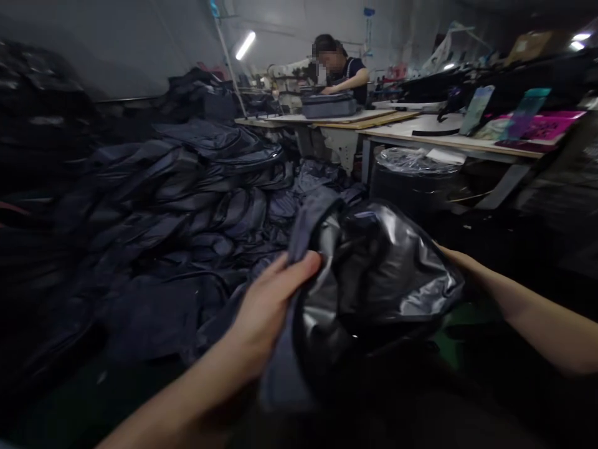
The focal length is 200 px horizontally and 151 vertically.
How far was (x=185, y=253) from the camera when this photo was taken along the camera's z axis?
1204mm

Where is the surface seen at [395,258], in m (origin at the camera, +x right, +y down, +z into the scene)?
(0.168, 0.079, 0.317)

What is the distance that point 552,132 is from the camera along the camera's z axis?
0.529m

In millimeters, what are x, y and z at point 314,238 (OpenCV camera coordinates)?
(15, 18, 187)

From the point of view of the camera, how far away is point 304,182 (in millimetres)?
1248

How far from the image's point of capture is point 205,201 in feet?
4.093

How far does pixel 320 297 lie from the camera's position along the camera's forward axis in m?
0.162

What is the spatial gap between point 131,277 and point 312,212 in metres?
1.388

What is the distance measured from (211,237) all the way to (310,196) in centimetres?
107.0

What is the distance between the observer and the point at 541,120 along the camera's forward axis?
0.562 metres

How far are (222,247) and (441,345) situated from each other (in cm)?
117.6

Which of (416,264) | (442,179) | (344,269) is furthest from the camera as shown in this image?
(442,179)

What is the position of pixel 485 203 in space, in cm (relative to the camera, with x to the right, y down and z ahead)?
(83.5, -12.8, 73.2)

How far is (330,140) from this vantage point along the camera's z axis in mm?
1270

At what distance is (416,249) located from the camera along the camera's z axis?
30.6 centimetres

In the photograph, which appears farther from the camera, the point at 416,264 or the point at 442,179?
the point at 442,179

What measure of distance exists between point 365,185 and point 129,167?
1.273 m

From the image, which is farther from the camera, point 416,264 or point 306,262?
point 416,264

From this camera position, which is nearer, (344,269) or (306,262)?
(306,262)

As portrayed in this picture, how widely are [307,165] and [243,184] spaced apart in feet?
1.414

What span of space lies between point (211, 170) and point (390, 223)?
1122 mm

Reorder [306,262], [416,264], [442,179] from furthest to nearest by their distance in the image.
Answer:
[442,179], [416,264], [306,262]

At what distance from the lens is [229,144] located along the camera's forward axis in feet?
4.126
